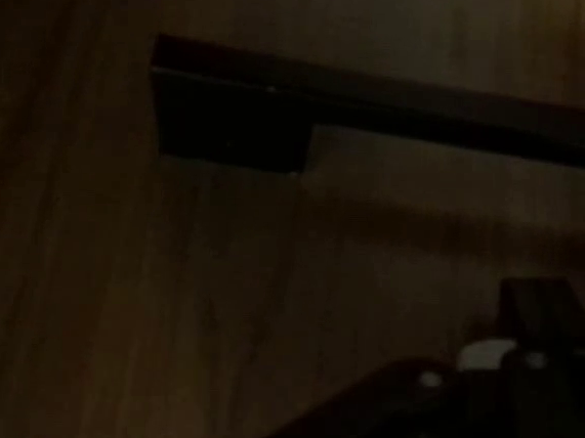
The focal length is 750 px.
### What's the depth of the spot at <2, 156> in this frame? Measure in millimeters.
Maybe 197 millimeters.

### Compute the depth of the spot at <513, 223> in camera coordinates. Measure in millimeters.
196 millimeters or so.

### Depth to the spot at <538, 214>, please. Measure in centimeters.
It's roughly 19.8 centimeters from the lens.

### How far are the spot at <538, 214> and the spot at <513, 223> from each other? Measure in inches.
roughly 0.3 inches

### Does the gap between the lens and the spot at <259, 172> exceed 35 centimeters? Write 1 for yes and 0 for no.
0

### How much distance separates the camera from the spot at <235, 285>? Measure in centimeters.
It's roughly 18.2 centimeters from the lens.

